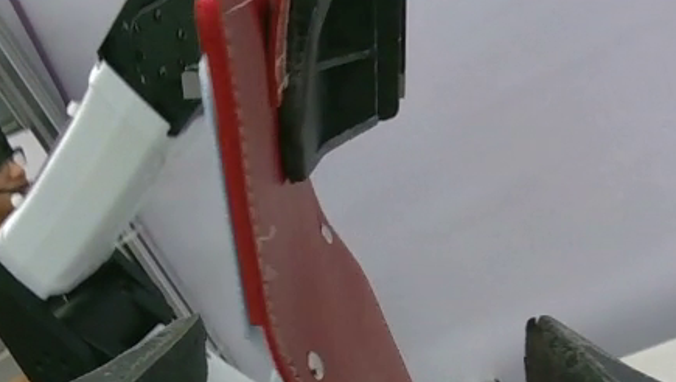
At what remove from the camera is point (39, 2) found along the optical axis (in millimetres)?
727

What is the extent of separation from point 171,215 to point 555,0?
464 mm

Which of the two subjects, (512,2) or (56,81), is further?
(56,81)

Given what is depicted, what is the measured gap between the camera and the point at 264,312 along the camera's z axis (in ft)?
0.41

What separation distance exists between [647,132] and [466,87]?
7.13 inches

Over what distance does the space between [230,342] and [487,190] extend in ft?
1.19

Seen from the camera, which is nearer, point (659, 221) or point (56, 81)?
point (659, 221)

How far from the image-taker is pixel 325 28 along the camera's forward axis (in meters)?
0.22

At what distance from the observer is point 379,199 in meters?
0.72

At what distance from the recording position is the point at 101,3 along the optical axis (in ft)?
2.35

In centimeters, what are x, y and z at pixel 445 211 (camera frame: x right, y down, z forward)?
(11.5, 2.3, 71.3)

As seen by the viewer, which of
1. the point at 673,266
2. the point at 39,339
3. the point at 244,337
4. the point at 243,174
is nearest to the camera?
the point at 243,174

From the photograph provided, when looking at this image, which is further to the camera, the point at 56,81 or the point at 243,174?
the point at 56,81

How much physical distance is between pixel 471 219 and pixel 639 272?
187 millimetres

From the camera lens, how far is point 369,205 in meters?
0.73

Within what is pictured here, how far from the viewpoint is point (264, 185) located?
5.52 inches

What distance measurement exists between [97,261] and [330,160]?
33.4 centimetres

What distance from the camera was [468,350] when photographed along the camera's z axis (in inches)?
30.09

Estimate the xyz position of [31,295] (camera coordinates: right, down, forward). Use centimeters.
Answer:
(-19.1, 6.6, 42.5)

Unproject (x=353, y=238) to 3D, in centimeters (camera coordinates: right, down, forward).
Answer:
(1.8, 5.3, 74.4)

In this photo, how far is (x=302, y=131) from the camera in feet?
0.53

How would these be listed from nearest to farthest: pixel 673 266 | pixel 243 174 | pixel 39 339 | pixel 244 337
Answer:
pixel 243 174
pixel 39 339
pixel 673 266
pixel 244 337

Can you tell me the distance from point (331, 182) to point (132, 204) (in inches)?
13.50
